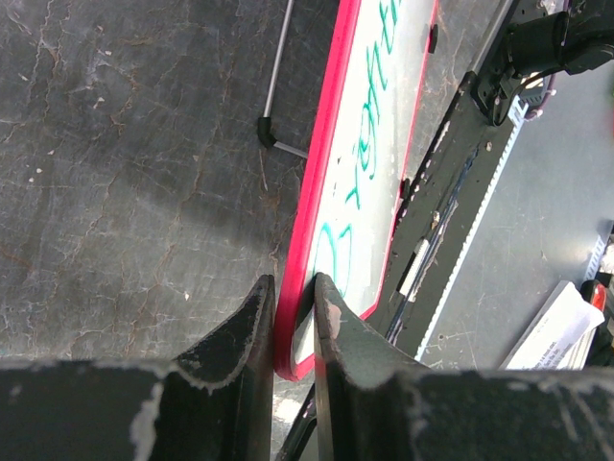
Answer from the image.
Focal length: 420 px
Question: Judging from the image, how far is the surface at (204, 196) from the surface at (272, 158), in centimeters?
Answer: 6.9 centimeters.

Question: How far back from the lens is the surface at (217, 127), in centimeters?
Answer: 32.2 centimeters.

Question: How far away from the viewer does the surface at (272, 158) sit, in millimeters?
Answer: 354 millimeters.

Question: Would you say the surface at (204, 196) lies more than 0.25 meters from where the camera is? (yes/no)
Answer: Yes.

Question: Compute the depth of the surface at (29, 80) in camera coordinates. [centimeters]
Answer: 24.9 centimeters.

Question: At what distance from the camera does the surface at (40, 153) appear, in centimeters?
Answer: 25.6 centimeters.

